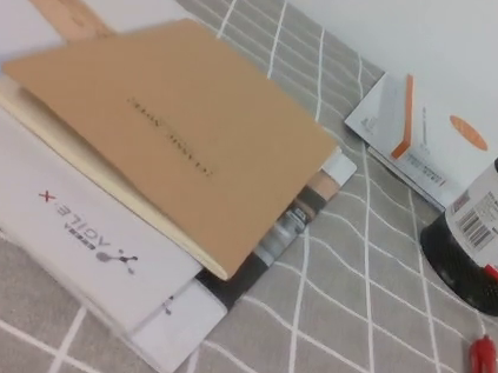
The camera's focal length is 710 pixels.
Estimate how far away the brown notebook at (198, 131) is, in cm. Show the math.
Actual size ≈ 14.1 cm
Opposite edges: (98, 40), (284, 210)
Size in pixels = √((284 - 98)² + (210 - 40)²) = 252 px
Depth = focal length · actual size / size in pixels = 710 · 14.1 / 252 = 39.7 cm
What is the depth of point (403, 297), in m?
0.431
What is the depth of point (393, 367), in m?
0.371
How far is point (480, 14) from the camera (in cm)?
74.4
